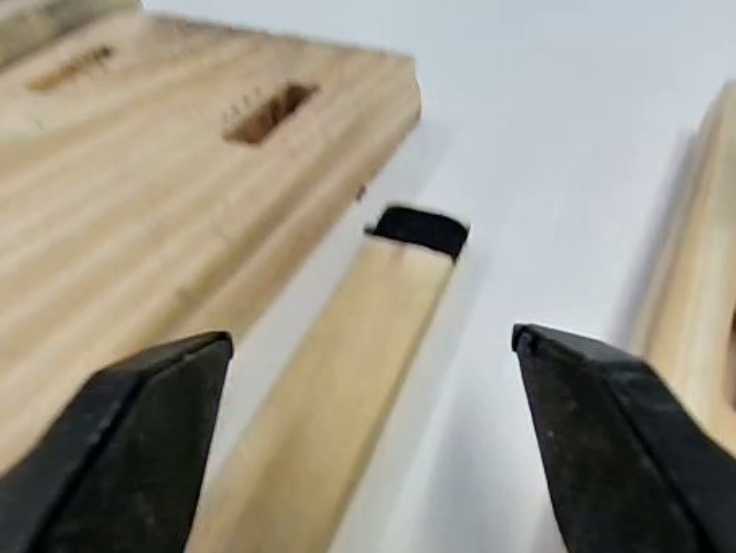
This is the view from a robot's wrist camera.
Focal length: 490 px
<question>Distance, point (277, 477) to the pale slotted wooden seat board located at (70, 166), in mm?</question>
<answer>128 millimeters</answer>
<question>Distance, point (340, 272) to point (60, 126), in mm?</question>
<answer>119 millimeters</answer>
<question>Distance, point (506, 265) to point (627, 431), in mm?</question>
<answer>110 millimeters</answer>
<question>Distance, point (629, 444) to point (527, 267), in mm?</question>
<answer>111 millimeters</answer>
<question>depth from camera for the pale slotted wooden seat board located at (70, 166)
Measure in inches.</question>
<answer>6.7 inches</answer>
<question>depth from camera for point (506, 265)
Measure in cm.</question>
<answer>16.7 centimeters</answer>
